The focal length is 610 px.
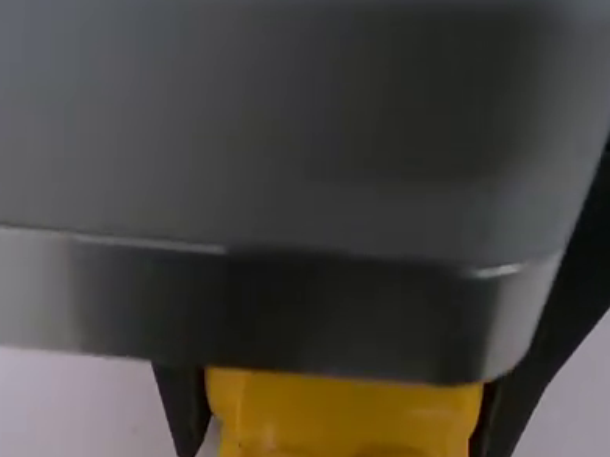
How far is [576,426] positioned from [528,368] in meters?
0.043

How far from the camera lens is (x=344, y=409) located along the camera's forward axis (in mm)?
85

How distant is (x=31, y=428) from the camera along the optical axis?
153mm

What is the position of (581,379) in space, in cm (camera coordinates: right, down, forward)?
(6.7, 3.6, 14.1)

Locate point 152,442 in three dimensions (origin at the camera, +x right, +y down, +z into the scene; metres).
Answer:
(-0.038, 0.053, 0.149)

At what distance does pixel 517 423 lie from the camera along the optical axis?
0.388 ft

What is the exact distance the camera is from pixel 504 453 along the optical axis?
124 mm

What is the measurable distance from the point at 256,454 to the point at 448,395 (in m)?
0.029

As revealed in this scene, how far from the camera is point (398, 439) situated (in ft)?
0.275

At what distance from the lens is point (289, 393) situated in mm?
87

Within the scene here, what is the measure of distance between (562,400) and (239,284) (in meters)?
0.126

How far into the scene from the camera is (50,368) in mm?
156

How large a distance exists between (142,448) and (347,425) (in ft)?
0.274

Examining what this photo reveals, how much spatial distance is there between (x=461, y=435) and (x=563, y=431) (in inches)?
2.74

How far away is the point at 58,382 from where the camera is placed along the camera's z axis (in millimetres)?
155

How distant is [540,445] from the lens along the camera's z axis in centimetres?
13.8

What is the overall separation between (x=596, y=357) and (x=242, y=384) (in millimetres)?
96

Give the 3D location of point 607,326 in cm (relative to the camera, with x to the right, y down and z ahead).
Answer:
(7.4, 2.4, 14.3)
